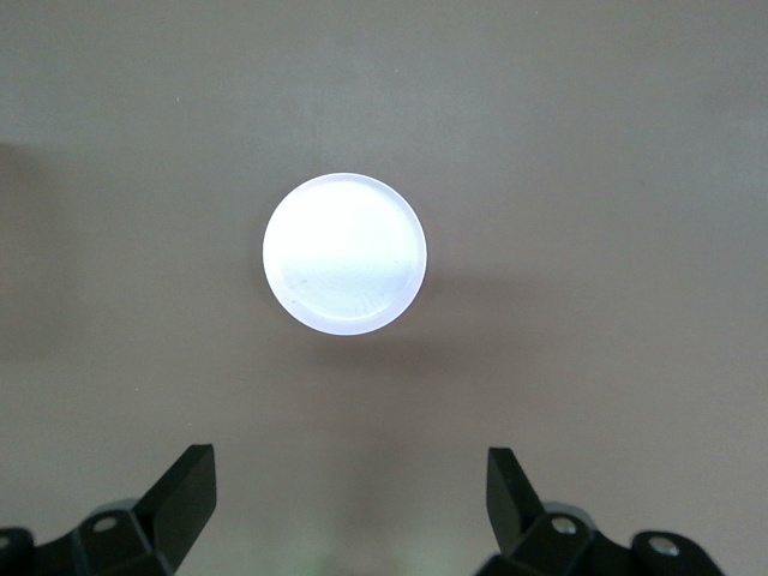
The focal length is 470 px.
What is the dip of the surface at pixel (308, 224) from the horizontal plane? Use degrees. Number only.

4

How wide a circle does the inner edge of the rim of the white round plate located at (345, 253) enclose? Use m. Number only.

0.17

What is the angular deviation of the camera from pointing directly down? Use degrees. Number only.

11

